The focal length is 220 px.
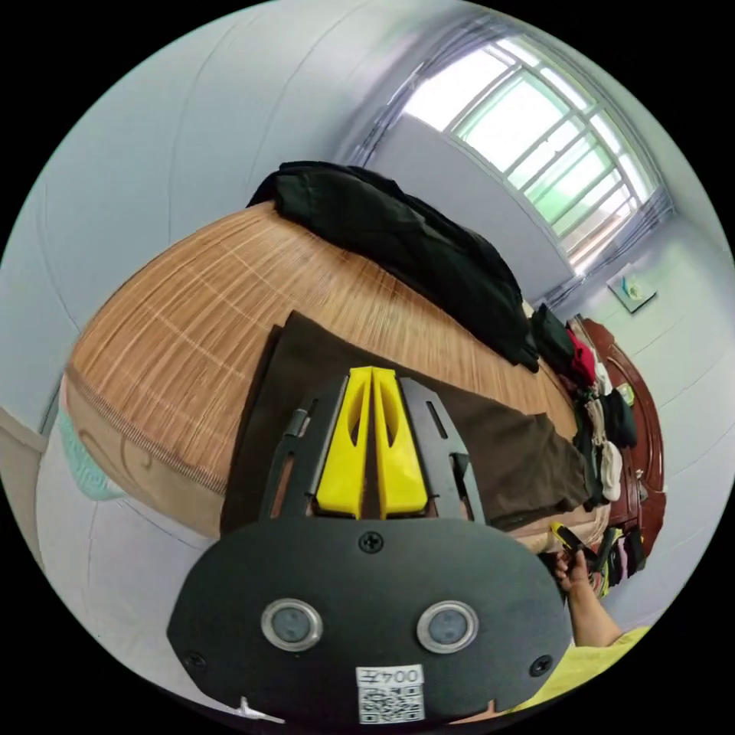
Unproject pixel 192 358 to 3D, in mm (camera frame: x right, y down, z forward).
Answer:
(-228, -20, 222)

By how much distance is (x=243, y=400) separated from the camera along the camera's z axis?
24.9cm

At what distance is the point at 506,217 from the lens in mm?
1735

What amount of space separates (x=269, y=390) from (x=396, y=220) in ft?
1.818

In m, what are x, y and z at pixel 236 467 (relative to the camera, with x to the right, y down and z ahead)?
(-0.152, 0.108, 0.207)

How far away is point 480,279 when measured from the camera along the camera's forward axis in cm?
67.6

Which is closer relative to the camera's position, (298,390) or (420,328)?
(298,390)

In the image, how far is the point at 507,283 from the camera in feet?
2.501

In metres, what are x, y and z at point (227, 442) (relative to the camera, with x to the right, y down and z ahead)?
(-0.169, 0.082, 0.218)

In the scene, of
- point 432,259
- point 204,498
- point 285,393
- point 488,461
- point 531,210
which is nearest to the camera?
point 204,498

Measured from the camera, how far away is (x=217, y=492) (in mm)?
187

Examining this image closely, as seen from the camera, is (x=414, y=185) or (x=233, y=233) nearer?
(x=233, y=233)

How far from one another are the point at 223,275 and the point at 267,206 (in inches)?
11.34

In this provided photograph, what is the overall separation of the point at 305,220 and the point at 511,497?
33.64 inches

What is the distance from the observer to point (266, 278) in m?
0.342

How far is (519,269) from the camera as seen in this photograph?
2.152 metres

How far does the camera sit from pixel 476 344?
676 mm

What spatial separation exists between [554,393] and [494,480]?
1079 millimetres

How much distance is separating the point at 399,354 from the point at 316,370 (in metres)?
0.203

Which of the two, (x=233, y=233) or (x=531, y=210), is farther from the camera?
(x=531, y=210)

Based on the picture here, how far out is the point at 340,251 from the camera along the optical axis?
518mm

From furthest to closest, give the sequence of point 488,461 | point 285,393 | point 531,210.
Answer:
1. point 531,210
2. point 488,461
3. point 285,393

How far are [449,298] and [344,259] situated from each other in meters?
0.362
